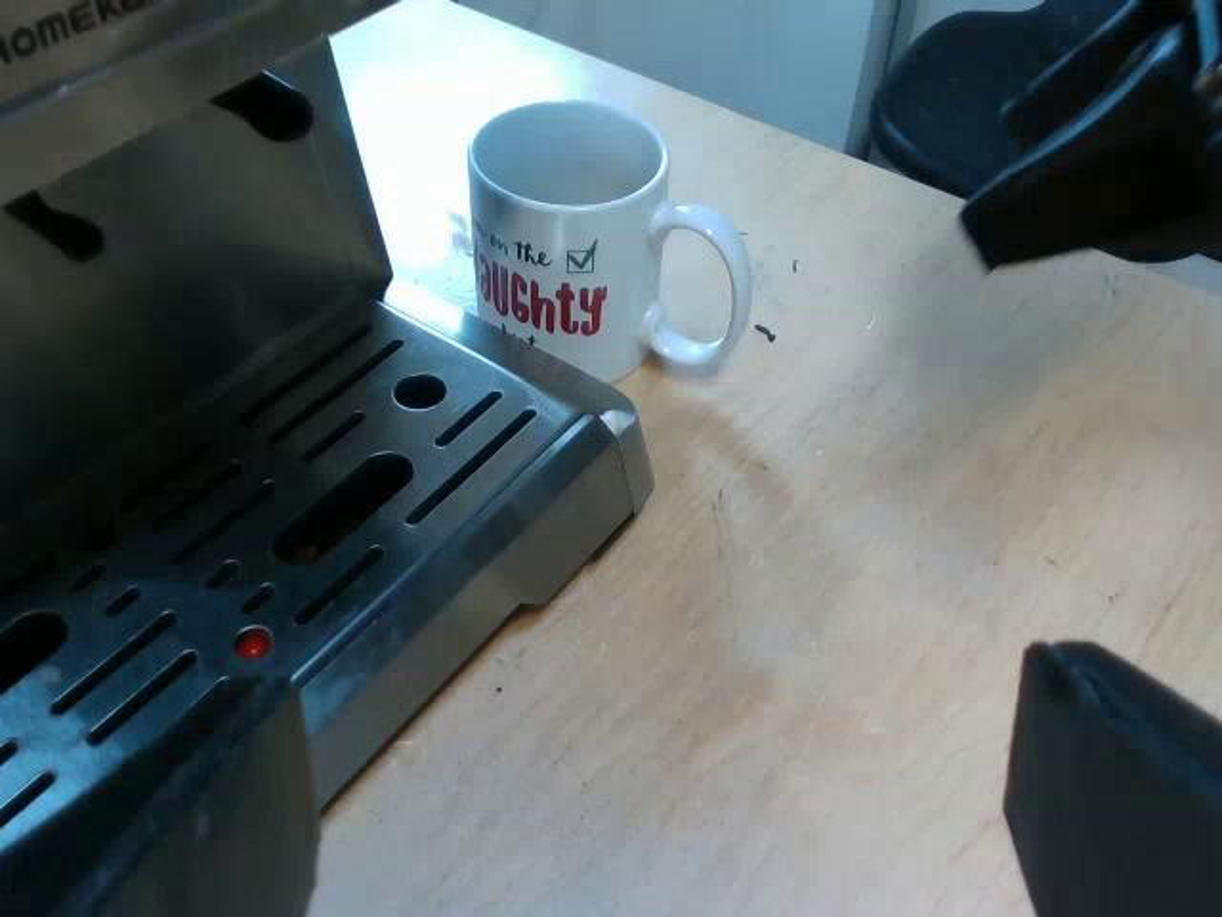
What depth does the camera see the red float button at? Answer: Looks like 13.4 inches.
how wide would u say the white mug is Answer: 4.2 inches, roughly.
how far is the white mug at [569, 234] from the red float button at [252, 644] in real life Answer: Close to 7.7 inches.
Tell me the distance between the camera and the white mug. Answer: Roughly 17.3 inches from the viewpoint.
